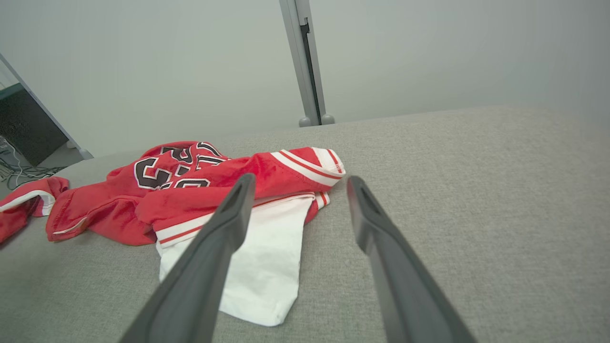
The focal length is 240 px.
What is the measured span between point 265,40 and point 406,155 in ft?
1.581

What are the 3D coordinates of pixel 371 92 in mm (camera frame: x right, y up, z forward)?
(183, 207, 628)

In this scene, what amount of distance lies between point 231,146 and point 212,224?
36.0 cm

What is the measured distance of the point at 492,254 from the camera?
17.9cm

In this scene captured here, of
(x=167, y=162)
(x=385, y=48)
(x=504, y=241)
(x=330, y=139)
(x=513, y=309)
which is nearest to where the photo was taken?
(x=513, y=309)

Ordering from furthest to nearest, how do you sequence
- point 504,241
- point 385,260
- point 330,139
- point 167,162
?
point 330,139 > point 167,162 > point 504,241 > point 385,260

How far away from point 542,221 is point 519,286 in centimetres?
7.1

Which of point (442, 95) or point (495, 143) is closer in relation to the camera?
point (495, 143)

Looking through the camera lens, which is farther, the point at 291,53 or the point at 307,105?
the point at 307,105

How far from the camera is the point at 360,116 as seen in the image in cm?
67.5

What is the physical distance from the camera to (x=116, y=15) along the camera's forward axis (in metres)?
0.594

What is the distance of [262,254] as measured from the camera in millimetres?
194

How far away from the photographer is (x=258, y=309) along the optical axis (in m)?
0.179

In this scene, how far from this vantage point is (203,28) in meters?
0.588

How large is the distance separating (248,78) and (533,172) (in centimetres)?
63.3

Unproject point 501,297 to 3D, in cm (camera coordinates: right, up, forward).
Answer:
(13.7, -9.0, 15.5)

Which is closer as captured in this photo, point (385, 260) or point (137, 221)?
point (385, 260)

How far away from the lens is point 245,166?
0.255 m

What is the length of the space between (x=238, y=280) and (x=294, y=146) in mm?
220

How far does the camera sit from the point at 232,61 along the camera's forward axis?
63.0 centimetres

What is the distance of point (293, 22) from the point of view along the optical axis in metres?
0.555

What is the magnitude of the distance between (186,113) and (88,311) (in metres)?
0.657

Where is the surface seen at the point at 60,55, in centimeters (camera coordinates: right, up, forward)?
(-76.7, 35.7, 68.7)
